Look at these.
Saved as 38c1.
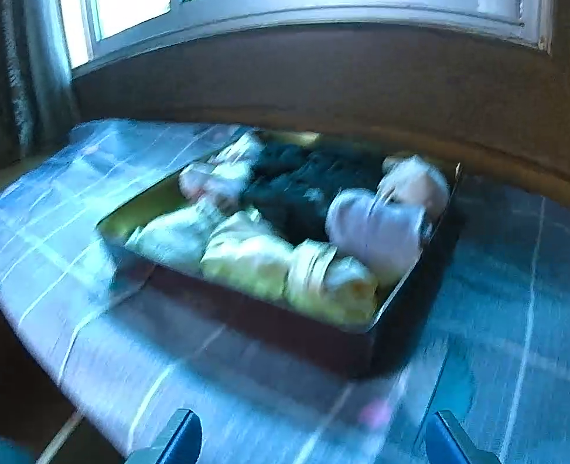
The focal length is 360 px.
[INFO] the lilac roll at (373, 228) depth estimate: 266 mm.
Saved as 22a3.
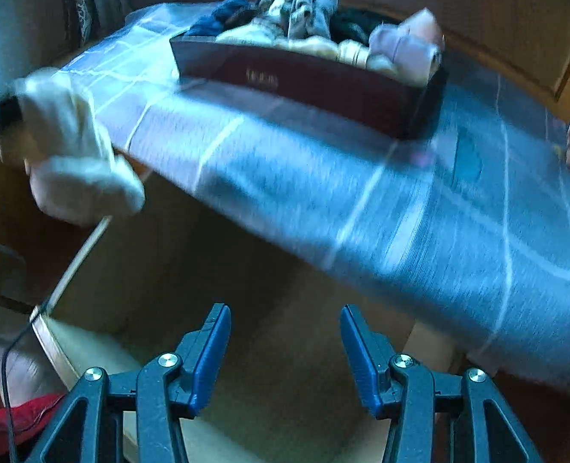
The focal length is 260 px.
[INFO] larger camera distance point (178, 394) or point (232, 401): Point (232, 401).
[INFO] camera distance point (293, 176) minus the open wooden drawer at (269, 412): -70 mm.
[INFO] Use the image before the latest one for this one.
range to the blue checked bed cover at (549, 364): 190 mm.
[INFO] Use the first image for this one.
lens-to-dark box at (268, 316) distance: 230 mm.
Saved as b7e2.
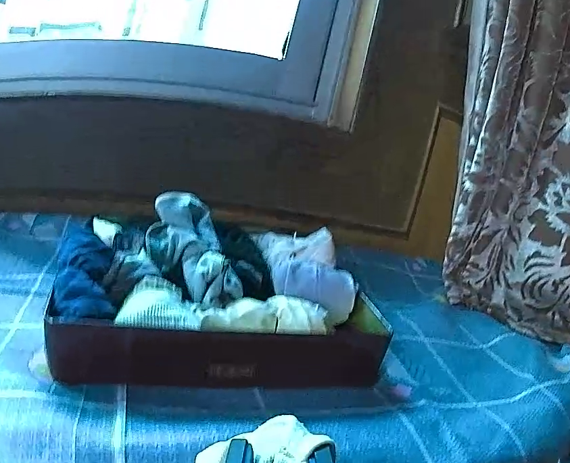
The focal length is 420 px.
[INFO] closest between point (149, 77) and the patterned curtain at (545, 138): The patterned curtain at (545, 138).
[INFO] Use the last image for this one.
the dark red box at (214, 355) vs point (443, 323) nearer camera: The dark red box at (214, 355).
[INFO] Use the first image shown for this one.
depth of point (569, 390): 169 mm.
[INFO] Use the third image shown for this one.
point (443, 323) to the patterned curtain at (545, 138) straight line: 326 mm.
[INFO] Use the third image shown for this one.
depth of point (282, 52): 681 mm.
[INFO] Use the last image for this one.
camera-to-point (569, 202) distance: 497 mm.
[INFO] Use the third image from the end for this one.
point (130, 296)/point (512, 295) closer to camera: Point (512, 295).
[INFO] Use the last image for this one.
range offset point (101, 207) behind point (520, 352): 132 mm.
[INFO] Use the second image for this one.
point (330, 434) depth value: 215 mm.
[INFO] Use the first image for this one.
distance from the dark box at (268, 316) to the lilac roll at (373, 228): 103 mm.
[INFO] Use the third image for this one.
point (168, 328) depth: 274 mm.
